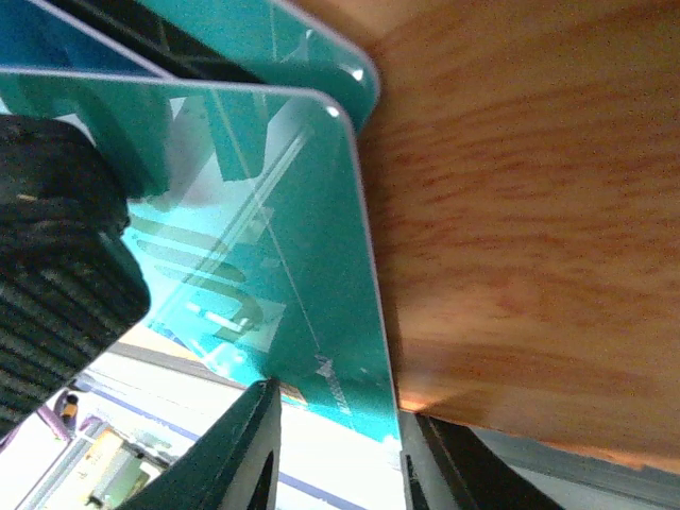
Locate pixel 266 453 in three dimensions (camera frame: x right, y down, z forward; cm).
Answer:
(-1.5, 4.2, 8.6)

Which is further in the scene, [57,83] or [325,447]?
[325,447]

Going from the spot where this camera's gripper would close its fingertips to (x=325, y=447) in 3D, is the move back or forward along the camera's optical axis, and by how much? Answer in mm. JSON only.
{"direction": "forward", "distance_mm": 39}

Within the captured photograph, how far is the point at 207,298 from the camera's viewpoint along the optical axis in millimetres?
70

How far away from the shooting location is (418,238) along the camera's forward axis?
1.63 inches

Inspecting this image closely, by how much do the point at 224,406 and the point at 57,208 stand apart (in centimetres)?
15.6

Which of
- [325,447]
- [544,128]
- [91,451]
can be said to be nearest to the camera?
[544,128]

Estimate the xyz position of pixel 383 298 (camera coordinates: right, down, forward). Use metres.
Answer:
(0.006, 0.006, 0.052)

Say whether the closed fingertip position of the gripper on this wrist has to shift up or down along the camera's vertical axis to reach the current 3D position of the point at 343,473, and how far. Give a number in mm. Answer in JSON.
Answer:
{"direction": "down", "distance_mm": 44}

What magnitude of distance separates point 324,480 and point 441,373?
141 millimetres

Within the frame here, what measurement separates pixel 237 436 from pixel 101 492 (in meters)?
1.404

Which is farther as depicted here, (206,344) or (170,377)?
(170,377)

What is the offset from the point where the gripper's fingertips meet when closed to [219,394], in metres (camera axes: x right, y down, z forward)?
(-0.048, 0.024, 0.072)

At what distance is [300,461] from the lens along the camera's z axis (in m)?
0.166

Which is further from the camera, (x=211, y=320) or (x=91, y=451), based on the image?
(x=91, y=451)

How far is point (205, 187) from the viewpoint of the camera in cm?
4.7

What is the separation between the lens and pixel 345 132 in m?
0.033

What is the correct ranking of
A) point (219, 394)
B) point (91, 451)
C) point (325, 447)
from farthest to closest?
point (91, 451) > point (219, 394) > point (325, 447)

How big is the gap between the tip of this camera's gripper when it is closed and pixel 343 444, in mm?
35

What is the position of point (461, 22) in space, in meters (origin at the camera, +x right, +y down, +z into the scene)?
(0.008, -0.014, 0.025)

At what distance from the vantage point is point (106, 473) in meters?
1.108

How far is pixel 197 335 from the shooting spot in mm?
88

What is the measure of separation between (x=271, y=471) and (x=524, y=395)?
6.0 cm

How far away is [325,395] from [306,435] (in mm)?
58

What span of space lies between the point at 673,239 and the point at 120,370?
0.260 m

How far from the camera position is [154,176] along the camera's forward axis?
4.9cm

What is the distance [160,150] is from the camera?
4.5 centimetres
